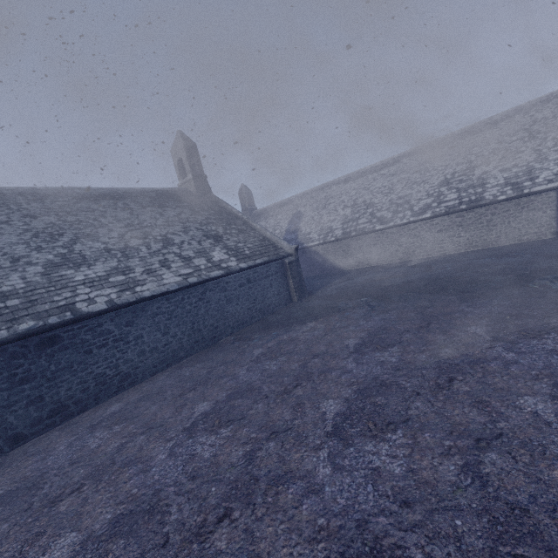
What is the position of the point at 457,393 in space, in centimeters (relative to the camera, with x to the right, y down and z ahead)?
(328, 211, 513)

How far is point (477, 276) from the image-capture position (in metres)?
12.3

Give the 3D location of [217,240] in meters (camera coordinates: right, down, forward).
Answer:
(-3.40, -2.14, 15.42)

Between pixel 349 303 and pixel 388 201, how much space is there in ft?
45.7

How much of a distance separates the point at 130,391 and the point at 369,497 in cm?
842

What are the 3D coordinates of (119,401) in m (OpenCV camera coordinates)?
(-4.98, 3.83, 8.73)

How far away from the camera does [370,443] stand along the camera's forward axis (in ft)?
14.7

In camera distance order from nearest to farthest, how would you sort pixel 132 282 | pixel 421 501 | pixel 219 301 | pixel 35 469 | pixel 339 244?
1. pixel 421 501
2. pixel 35 469
3. pixel 132 282
4. pixel 219 301
5. pixel 339 244

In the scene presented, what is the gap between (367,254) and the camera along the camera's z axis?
23.5 m

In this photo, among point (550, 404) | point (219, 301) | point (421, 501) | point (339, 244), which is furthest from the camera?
point (339, 244)

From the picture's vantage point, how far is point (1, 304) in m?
8.09

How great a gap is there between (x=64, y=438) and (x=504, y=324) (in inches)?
468

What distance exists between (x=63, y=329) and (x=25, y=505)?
4.67 m

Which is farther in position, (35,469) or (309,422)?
(35,469)

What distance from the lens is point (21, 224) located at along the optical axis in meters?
11.1

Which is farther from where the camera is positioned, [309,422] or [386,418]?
[309,422]

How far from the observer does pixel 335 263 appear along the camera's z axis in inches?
1006

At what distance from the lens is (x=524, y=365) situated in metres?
5.43

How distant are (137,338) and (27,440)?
3748 mm

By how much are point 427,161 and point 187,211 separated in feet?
65.6

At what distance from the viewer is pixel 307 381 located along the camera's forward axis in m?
6.98

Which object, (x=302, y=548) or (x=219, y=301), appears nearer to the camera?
(x=302, y=548)

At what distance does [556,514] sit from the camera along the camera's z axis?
9.53 feet
